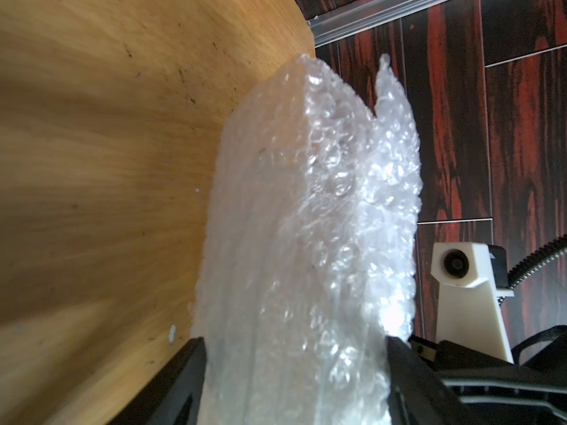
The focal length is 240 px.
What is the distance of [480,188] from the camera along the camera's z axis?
0.398 meters

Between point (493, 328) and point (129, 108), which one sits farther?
point (493, 328)

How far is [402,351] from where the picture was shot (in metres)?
0.081

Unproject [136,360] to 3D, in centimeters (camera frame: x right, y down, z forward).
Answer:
(-6.3, 5.9, 10.2)

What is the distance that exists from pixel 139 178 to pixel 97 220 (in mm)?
25

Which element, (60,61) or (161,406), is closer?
(161,406)

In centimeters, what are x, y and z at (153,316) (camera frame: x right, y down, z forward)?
(-6.0, 4.5, 11.0)

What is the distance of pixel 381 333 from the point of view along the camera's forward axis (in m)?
0.080

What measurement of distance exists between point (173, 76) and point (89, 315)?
0.373 ft

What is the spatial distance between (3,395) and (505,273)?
259mm

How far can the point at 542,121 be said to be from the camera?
14.05 inches

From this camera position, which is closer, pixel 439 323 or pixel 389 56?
pixel 439 323

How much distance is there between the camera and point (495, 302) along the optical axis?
0.525 feet

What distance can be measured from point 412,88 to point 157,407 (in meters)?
0.511

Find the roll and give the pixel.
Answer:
(308, 220)

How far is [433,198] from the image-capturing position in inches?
16.81

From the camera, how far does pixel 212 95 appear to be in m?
0.159

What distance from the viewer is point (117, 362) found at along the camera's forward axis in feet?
0.311
